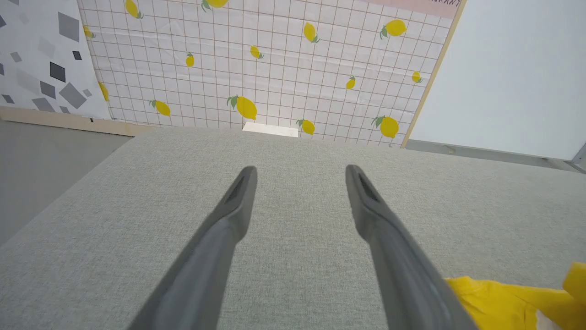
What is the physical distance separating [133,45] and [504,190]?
1.103 metres

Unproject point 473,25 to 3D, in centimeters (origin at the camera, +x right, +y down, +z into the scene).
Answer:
(72.8, -53.1, 86.4)

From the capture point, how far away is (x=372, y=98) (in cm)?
86.6

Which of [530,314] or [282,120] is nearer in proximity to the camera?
[530,314]

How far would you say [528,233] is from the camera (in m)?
0.259

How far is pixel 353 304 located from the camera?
177 millimetres

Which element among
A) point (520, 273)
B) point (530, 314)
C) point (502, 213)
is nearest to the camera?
point (530, 314)

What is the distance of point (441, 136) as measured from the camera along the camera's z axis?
3.739 ft

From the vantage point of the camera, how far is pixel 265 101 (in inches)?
34.91

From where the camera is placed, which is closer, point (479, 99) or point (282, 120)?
point (282, 120)

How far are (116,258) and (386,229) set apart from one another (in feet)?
0.749

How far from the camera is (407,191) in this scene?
0.994 ft

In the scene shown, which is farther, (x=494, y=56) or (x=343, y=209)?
(x=494, y=56)

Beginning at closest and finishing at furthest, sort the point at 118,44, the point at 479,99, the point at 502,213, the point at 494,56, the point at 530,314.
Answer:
the point at 530,314 < the point at 502,213 < the point at 118,44 < the point at 494,56 < the point at 479,99

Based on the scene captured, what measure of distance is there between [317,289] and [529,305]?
16.6cm

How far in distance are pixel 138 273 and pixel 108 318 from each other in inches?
1.37

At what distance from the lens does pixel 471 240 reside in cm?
23.9

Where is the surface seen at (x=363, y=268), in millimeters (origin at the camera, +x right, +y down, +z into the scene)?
(65, 101, 203)

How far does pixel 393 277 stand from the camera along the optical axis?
0.063m

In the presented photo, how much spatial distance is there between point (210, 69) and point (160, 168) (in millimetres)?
637

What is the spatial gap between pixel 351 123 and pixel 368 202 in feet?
2.881

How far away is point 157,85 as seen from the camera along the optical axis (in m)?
0.864

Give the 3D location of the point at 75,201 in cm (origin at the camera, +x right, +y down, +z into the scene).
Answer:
(-24.7, 5.1, 24.5)
